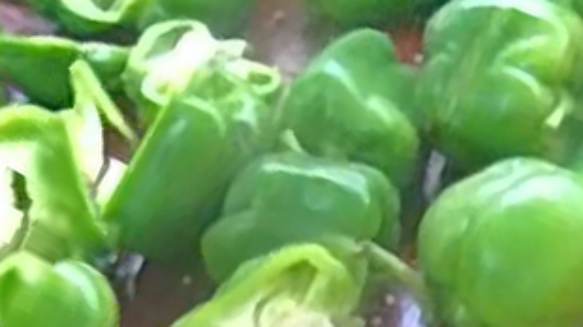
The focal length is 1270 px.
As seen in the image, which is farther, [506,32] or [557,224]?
[506,32]

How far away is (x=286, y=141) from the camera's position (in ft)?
2.076

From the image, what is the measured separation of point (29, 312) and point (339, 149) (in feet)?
0.687

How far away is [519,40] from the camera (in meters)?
0.642

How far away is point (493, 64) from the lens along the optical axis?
649 millimetres

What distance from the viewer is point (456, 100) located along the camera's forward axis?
661 millimetres

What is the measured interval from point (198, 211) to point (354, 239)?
8.8cm

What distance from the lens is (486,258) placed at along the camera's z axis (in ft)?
1.865

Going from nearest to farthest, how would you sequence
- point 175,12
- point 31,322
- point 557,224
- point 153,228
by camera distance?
point 31,322
point 557,224
point 153,228
point 175,12

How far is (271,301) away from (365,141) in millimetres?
123

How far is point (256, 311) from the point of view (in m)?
0.549

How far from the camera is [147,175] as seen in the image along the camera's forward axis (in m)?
0.617

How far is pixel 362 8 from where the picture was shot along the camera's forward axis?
31.42 inches

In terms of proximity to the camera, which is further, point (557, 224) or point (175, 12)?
point (175, 12)

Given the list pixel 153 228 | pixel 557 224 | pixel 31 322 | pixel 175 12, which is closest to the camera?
pixel 31 322

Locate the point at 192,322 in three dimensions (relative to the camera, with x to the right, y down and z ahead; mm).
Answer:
(-42, 67, 540)

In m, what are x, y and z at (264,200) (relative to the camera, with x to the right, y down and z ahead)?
(-0.013, 0.017, 0.591)

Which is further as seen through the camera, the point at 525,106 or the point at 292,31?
the point at 292,31

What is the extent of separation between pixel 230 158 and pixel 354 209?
0.239 ft

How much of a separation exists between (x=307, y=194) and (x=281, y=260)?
44mm

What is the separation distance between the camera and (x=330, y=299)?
1.855 feet

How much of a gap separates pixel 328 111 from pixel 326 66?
2.3 centimetres

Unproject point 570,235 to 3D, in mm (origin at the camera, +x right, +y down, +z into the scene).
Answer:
(124, 32, 562)
